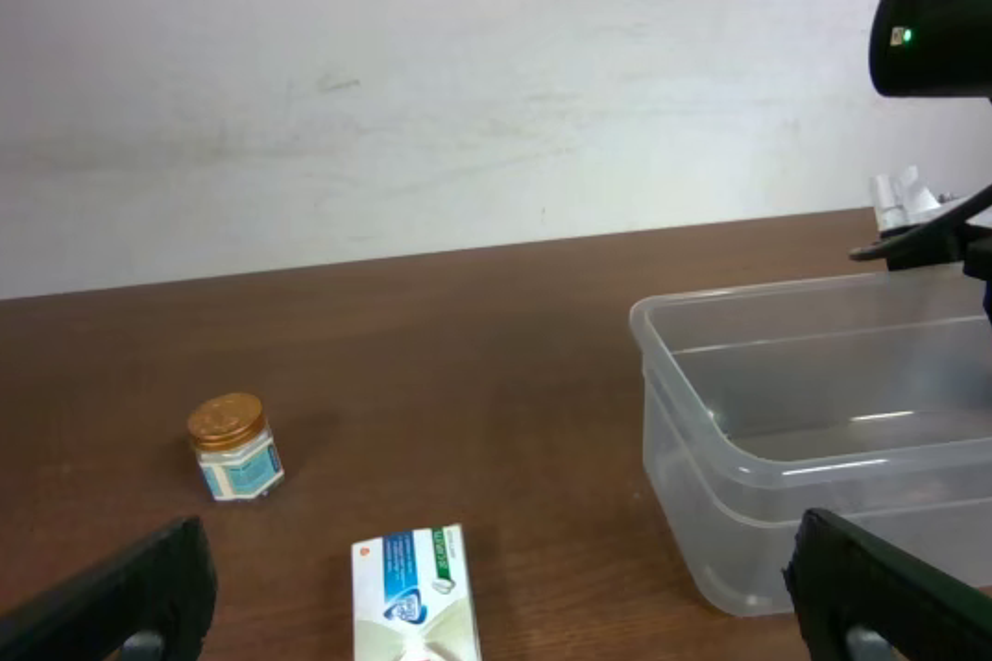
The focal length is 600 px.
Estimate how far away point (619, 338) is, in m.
0.463
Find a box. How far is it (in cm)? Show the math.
Pixel: (414, 599)
Opposite edges: (353, 598), (469, 594)
Span in the image = sqrt((469 - 353)^2 + (598 - 594)^2) = 116 px
Actual span ≈ 4.9 cm
Distance from the camera = focal length * actual span / span in the image = 600 * 4.9 / 116 = 25.3 cm
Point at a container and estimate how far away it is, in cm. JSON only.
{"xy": [832, 399], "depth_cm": 34.4}
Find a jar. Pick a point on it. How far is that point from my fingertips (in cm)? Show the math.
Where the fingertips would meet: pixel (503, 546), depth ≈ 9.5 cm
Jar: pixel (233, 444), depth ≈ 31.7 cm
Forward = object depth - fingertip depth = 31.7 - 9.5 = 22.2 cm
Right of the fingertips ≈ -14.6 cm
Down from the fingertips ≈ 2.5 cm
Distance = sqrt(forward^2 + right^2 + down^2) = sqrt(22.2^2 + (-14.6)^2 + 2.5^2) = 26.7 cm
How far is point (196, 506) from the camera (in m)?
0.336
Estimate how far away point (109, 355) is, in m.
0.483
